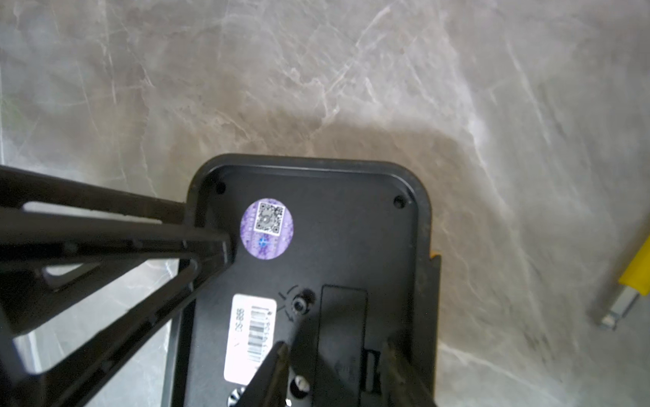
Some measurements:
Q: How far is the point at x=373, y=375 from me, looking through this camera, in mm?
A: 93 mm.
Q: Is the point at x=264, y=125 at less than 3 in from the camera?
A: No.
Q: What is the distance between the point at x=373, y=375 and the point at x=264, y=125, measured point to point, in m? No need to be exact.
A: 0.13 m.
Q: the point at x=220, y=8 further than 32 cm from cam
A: No.
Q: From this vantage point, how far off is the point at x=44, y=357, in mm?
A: 164 mm.
